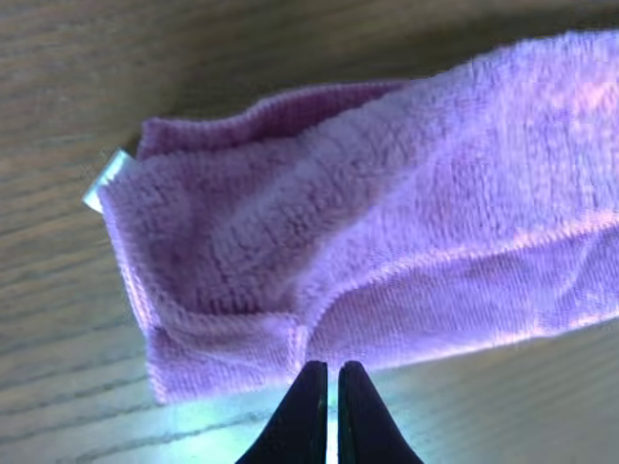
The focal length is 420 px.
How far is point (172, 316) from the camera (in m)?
0.117
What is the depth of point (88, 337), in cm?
15.0
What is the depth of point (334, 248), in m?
0.133
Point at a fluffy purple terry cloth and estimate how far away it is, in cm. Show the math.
Location: (480, 206)
Endpoints: (414, 81), (470, 349)
Apparent size = √((470 − 414)² + (349 − 81)²) = 274 px
Physical size ≈ 9.9 cm
Depth = focal length × physical size ÷ apparent size = 420 × 9.9 ÷ 274 = 15.2 cm
